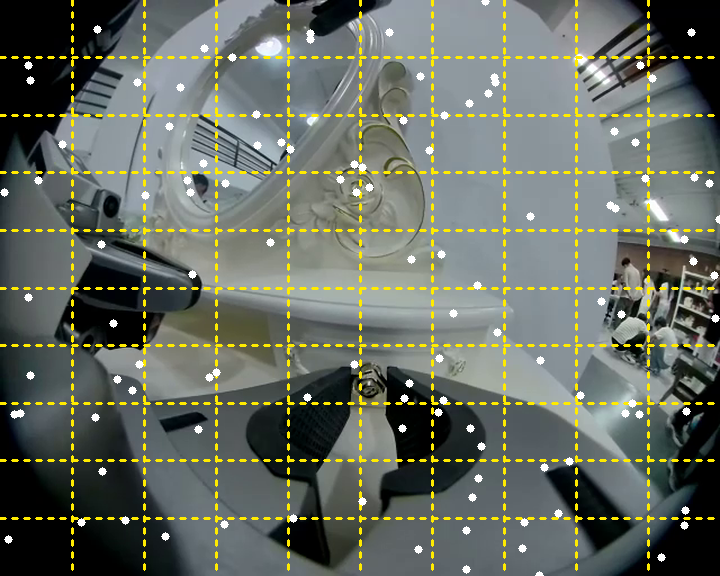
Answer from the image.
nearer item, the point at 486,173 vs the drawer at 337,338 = drawer at 337,338
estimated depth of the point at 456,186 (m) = 0.188
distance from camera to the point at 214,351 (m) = 0.170
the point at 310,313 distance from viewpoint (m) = 0.107
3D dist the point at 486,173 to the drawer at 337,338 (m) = 0.274
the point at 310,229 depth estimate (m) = 0.216
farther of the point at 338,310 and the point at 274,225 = point at 274,225
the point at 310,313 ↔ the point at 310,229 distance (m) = 0.149
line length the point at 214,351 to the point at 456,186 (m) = 0.381
